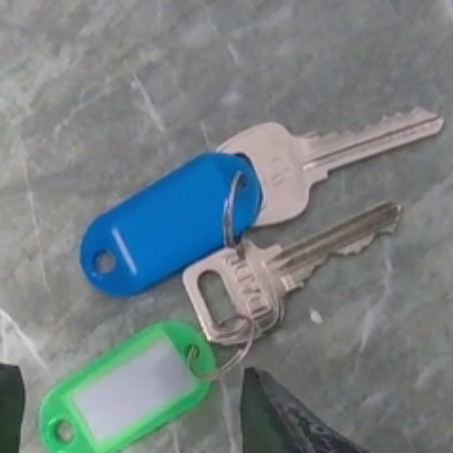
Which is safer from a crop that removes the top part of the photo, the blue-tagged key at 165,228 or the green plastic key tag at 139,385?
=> the green plastic key tag
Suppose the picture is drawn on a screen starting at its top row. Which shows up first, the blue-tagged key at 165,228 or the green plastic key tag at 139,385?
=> the blue-tagged key
